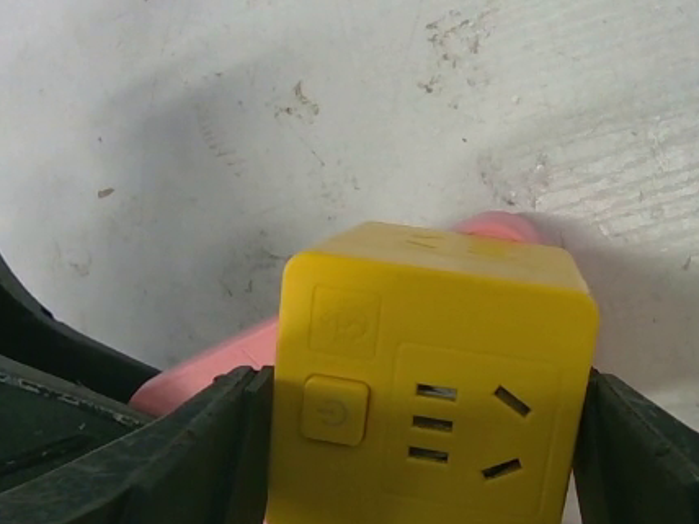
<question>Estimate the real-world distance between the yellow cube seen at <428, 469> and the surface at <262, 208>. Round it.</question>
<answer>Around 17 cm</answer>
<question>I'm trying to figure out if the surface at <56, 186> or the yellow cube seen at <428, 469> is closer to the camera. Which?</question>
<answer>The yellow cube seen at <428, 469></answer>
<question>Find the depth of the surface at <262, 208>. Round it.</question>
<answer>Around 28 cm</answer>
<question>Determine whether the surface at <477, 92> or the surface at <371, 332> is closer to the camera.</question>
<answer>The surface at <371, 332></answer>
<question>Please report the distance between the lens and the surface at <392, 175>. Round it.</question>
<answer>Around 24 cm</answer>
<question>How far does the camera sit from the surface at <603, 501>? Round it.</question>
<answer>Around 11 cm</answer>
